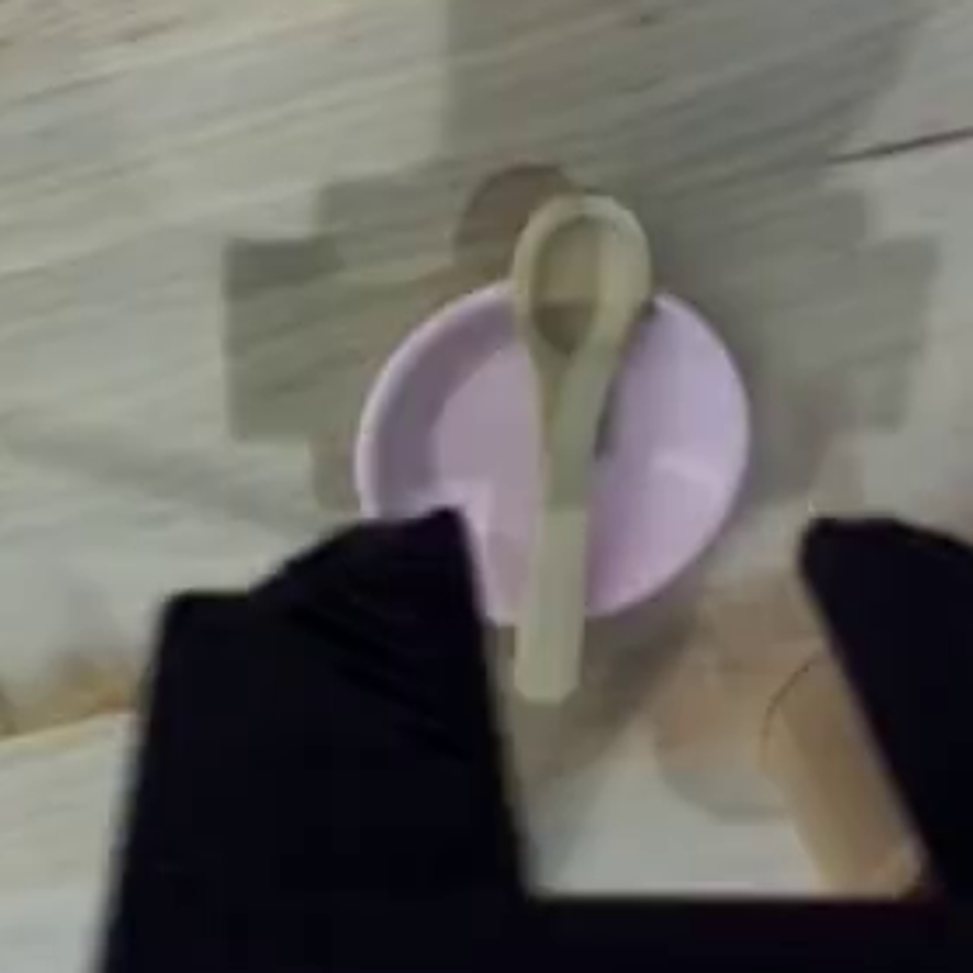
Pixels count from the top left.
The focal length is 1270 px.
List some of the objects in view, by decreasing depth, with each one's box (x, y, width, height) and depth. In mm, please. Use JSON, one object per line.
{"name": "light brown wooden object", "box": [760, 658, 164, 238], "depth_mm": 290}
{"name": "pink bowl", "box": [354, 284, 395, 339], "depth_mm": 259}
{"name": "wooden spoon", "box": [511, 196, 143, 508], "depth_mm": 238}

